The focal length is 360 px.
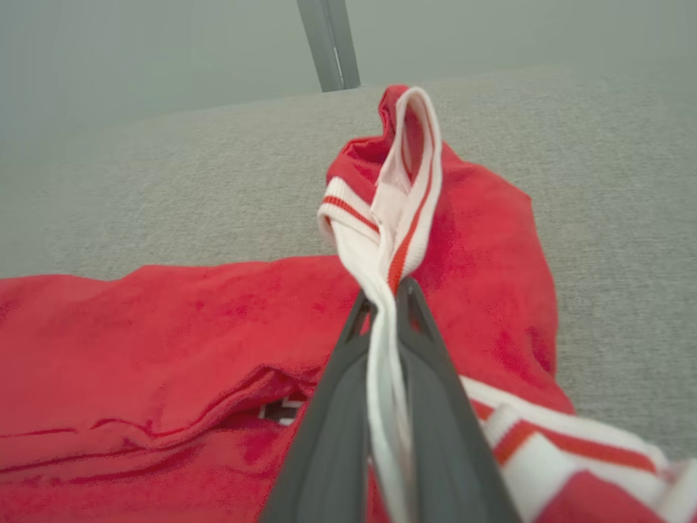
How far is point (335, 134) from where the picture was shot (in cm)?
26.8

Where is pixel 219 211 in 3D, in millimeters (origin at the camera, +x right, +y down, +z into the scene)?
(-81, -32, 234)

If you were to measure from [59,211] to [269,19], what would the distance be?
441mm

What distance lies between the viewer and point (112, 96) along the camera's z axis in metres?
0.677

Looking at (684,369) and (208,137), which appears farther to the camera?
(208,137)

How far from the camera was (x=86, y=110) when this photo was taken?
0.704 m

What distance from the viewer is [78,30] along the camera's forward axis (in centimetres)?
59.2

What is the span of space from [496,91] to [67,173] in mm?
366

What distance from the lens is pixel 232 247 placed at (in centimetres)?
20.7

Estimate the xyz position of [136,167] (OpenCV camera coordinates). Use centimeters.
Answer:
(-17.2, -7.6, 30.0)

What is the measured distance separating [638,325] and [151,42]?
0.744m

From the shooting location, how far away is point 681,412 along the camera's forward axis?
108 millimetres

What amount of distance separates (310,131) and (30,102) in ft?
2.443

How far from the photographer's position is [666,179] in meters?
0.173

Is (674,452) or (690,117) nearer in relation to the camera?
(674,452)

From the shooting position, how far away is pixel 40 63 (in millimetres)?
641

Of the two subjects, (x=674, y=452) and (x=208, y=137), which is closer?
(x=674, y=452)

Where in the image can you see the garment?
[130, 363]
